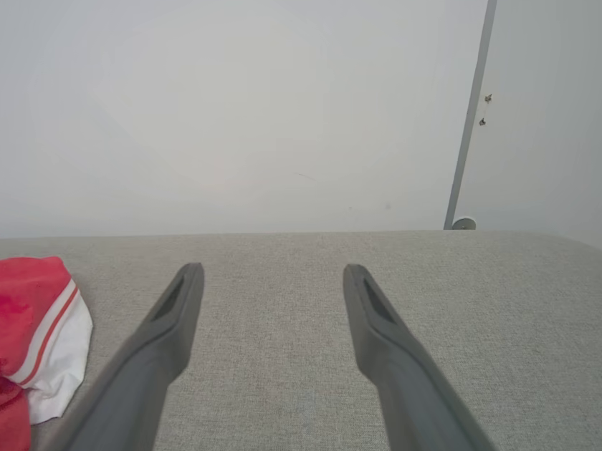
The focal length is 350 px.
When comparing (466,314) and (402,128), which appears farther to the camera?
(402,128)

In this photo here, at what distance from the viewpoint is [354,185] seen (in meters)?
0.598

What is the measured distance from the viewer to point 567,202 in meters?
0.695

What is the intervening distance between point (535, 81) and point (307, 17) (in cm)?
38.9

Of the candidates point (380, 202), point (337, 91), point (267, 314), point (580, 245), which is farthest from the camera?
point (380, 202)

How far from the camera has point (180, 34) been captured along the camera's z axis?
1.561 ft

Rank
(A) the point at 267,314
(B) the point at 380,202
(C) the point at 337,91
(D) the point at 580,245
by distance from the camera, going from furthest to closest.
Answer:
(B) the point at 380,202, (C) the point at 337,91, (D) the point at 580,245, (A) the point at 267,314

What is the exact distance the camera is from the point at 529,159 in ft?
2.144

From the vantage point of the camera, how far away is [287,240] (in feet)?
1.433

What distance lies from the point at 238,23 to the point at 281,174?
23.1cm

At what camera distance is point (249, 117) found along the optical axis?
1.766ft

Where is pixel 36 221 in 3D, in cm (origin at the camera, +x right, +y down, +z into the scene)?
(-49.0, -0.6, 61.3)

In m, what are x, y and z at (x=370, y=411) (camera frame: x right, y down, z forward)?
(0.045, 0.124, 0.244)

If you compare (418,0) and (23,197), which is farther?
(23,197)

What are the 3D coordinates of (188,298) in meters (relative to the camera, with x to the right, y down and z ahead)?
(-0.029, 0.019, 0.091)

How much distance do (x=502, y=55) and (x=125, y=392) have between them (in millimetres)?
678

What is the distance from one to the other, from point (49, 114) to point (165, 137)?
18.9 centimetres

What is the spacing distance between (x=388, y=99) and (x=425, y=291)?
0.310m

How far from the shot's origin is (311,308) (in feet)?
1.064

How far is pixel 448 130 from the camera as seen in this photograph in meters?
0.557

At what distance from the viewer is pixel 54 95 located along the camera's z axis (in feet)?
1.665

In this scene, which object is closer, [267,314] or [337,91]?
[267,314]

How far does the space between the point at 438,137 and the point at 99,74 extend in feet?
1.714
